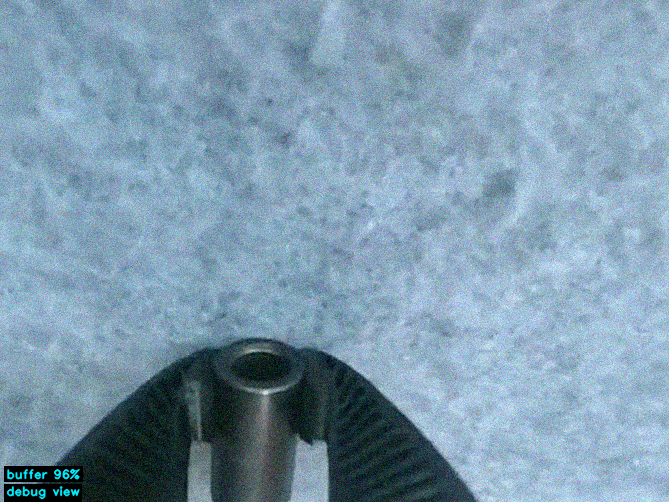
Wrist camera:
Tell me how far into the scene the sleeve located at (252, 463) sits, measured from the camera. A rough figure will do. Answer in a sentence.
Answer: I'd estimate 113 millimeters.
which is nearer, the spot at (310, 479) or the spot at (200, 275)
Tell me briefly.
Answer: The spot at (200, 275).
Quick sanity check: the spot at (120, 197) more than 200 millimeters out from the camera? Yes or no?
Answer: no
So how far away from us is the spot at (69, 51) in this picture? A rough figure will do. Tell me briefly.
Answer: Approximately 96 millimeters.
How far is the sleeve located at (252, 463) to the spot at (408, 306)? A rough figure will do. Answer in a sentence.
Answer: I get 44 millimeters.
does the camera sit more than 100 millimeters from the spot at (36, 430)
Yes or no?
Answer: yes
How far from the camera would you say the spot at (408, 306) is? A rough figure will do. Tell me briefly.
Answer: Approximately 117 millimeters.
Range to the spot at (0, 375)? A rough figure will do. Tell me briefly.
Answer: 125 millimeters from the camera.
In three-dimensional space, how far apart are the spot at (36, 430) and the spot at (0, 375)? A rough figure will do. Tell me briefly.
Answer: Best guess: 16 millimeters.
